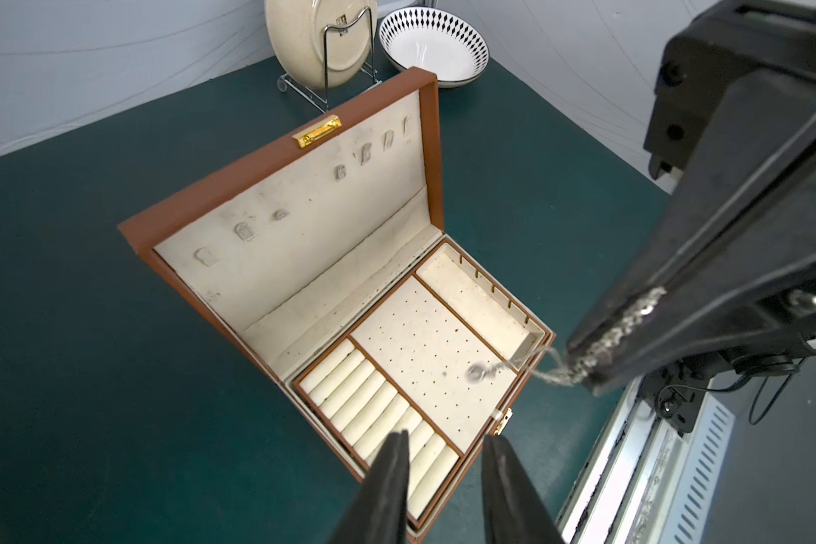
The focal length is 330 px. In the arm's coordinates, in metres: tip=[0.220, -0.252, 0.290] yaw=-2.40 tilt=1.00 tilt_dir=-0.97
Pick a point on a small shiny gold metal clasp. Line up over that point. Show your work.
Small shiny gold metal clasp: pixel (306, 137)
Where the gripper would land: (390, 461)
Offset right in the image ≈ -0.078 m
Offset up in the image ≈ 0.165 m
Image right, in the arm's axes = (cos(yaw), sin(yaw)) = (cos(-2.40), sin(-2.40)) = (-0.737, -0.675)
Image up, in the arm's axes = (-sin(yaw), cos(yaw)) = (0.675, -0.737)
Move = offset right × image right + offset up × image up = -0.078 × (-0.737, -0.675) + 0.165 × (0.675, -0.737) = (0.169, -0.069) m
Goal = tip + move = (0.220, -0.252) + (0.169, -0.069) = (0.389, -0.321) m
Distance to move = √(0.169² + (-0.069)²) = 0.183 m
Already lined up (within 0.02 m)? 0.183 ≥ 0.02, so no
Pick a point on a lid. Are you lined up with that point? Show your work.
Lid: pixel (273, 239)
Where the gripper would land: (390, 461)
Offset right in the image ≈ -0.103 m
Offset up in the image ≈ 0.131 m
Image right, in the arm's axes = (cos(yaw), sin(yaw)) = (cos(-2.40), sin(-2.40)) = (-0.737, -0.675)
Image up, in the arm's axes = (-sin(yaw), cos(yaw)) = (0.675, -0.737)
Move = offset right × image right + offset up × image up = -0.103 × (-0.737, -0.675) + 0.131 × (0.675, -0.737) = (0.164, -0.027) m
Goal = tip + move = (0.220, -0.252) + (0.164, -0.027) = (0.384, -0.279) m
Distance to move = √(0.164² + (-0.027)²) = 0.166 m
Lined up (within 0.02 m)? 0.166 ≥ 0.02, so no
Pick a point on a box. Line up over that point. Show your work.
Box: pixel (306, 249)
Where the gripper would land: (390, 461)
Offset right in the image ≈ -0.087 m
Offset up in the image ≈ 0.142 m
Image right, in the arm's axes = (cos(yaw), sin(yaw)) = (cos(-2.40), sin(-2.40)) = (-0.737, -0.675)
Image up, in the arm's axes = (-sin(yaw), cos(yaw)) = (0.675, -0.737)
Move = offset right × image right + offset up × image up = -0.087 × (-0.737, -0.675) + 0.142 × (0.675, -0.737) = (0.160, -0.046) m
Goal = tip + move = (0.220, -0.252) + (0.160, -0.046) = (0.380, -0.298) m
Distance to move = √(0.160² + (-0.046)²) = 0.166 m
Already lined up (within 0.02 m)? 0.166 ≥ 0.02, so no
